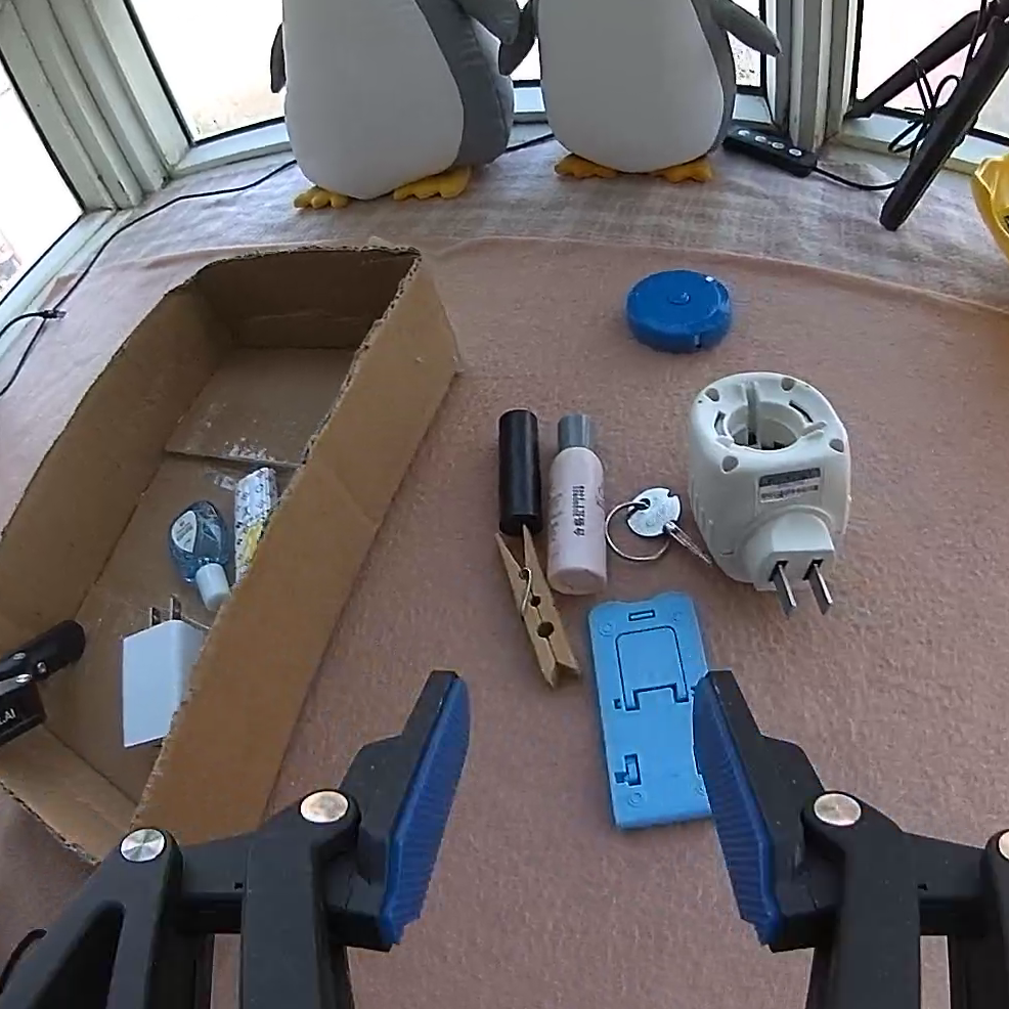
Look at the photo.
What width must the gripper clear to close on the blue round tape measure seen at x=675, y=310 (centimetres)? 4.9 centimeters
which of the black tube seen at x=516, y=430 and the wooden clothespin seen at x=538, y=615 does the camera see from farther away the black tube
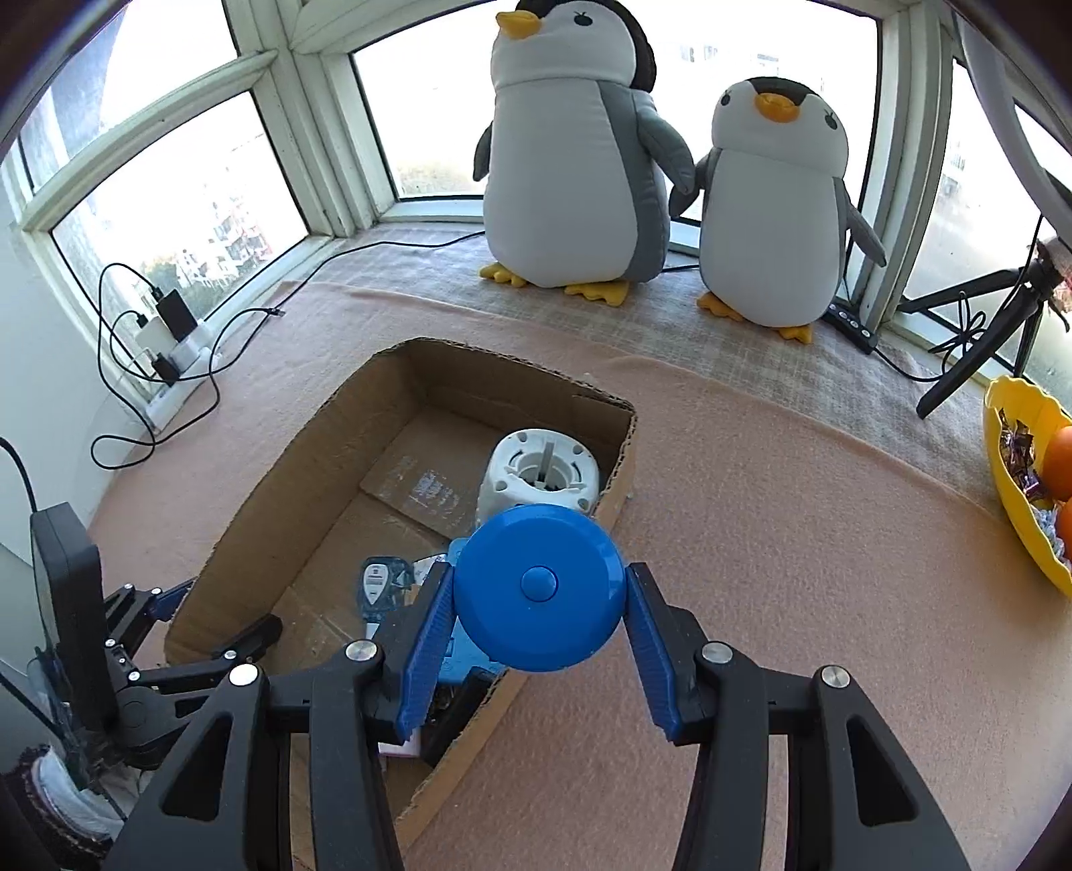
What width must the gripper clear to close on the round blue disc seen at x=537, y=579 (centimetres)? 4.8 centimeters
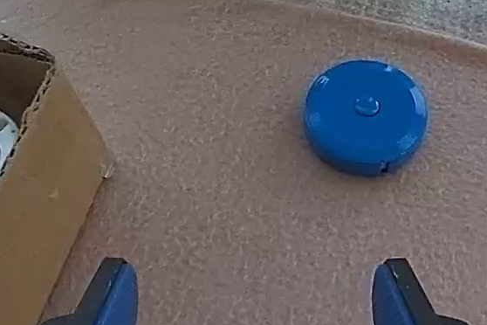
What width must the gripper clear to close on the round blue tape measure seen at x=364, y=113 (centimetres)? 4.9 centimeters
